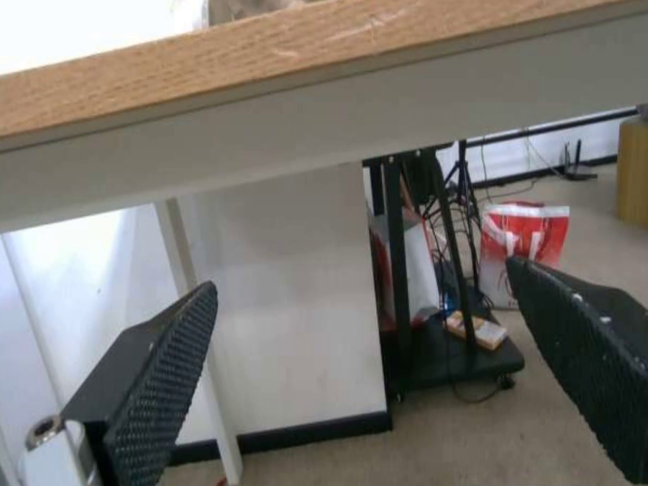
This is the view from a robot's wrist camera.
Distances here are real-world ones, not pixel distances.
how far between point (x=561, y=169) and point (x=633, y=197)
The real-world distance between point (x=561, y=169) and point (x=633, y=197) is approximately 113 centimetres.
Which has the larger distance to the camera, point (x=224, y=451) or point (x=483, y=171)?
Ranking point (x=224, y=451) and point (x=483, y=171) by depth, the farther comes out as point (x=483, y=171).
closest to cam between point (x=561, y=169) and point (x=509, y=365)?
In the depth comparison of point (x=561, y=169) and point (x=509, y=365), the closer one is point (x=509, y=365).
